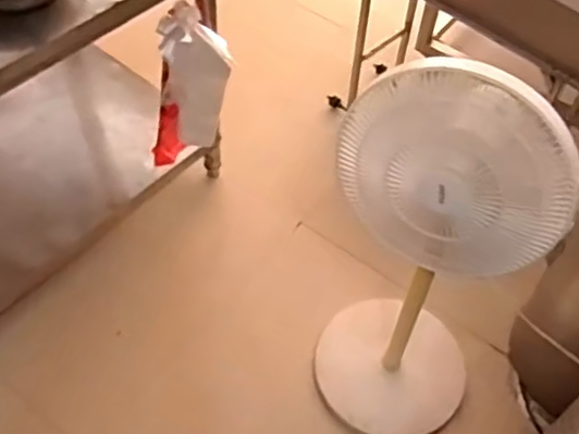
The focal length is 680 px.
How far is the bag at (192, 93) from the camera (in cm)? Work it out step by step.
Endpoints: (180, 0), (174, 163)
Real size: about 35.7 cm
Apparent size = sqrt((180 - 174)^2 + (163 - 0)^2) = 163 px
Distance from the camera = focal length * real size / apparent size = 680 * 35.7 / 163 = 148.9 cm
